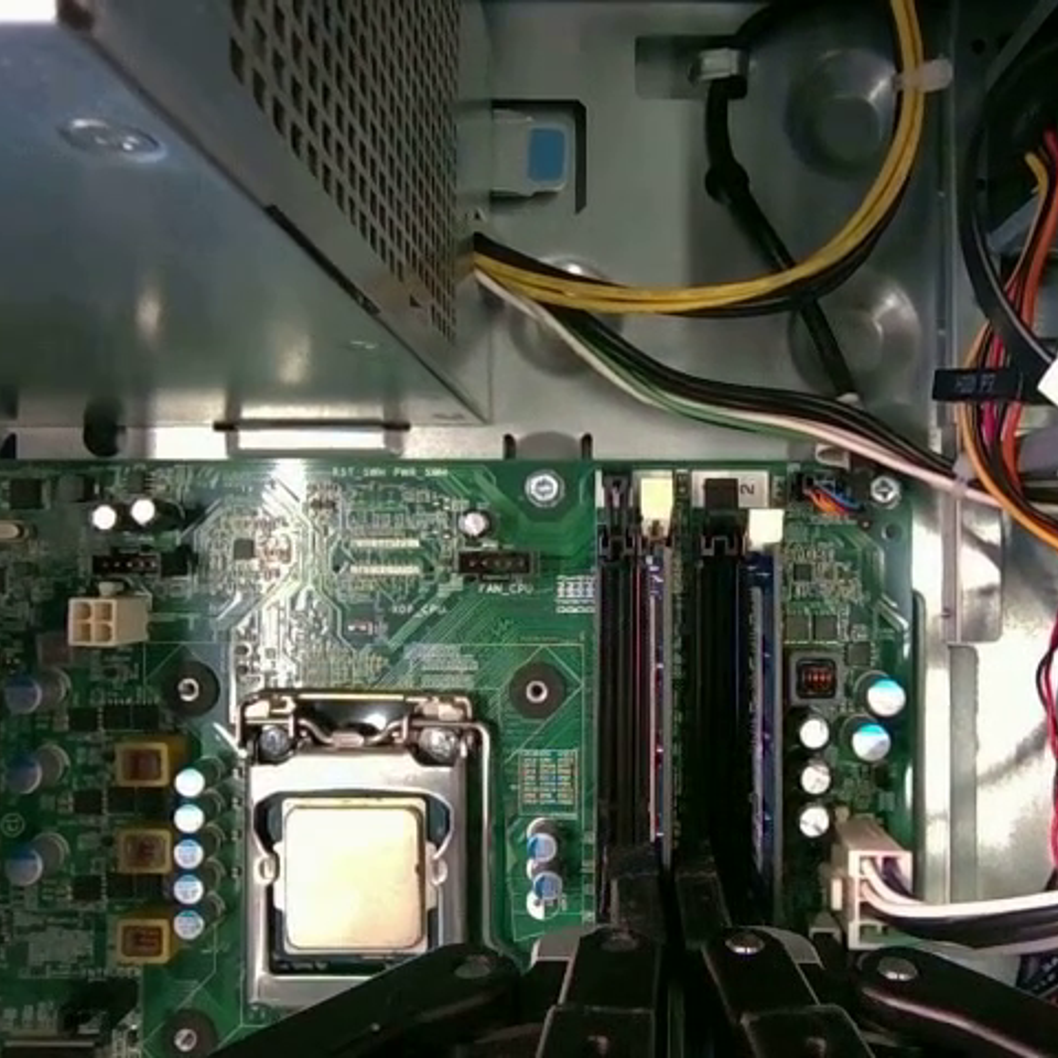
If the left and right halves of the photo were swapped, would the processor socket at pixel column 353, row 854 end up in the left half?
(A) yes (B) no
B
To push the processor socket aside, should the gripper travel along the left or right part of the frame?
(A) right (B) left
B
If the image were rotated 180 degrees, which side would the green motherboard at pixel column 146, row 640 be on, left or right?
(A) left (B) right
B
